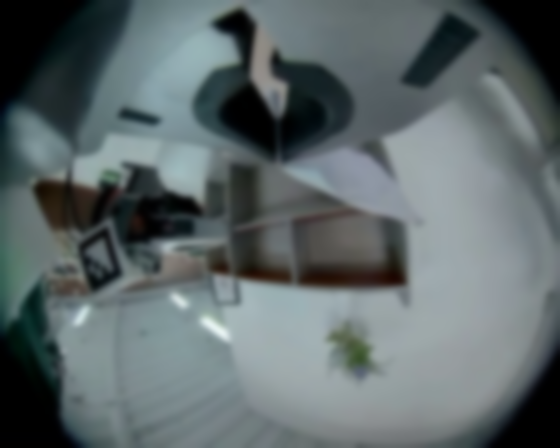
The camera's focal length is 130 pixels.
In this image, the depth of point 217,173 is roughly 71cm.
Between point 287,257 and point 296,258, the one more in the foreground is point 296,258.
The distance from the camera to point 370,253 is 40cm.
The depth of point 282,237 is 61cm.
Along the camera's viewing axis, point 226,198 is 85cm out.
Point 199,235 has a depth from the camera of 14cm.
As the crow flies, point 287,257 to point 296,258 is 16cm.
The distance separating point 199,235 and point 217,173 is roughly 70cm.
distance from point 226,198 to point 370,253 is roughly 86cm
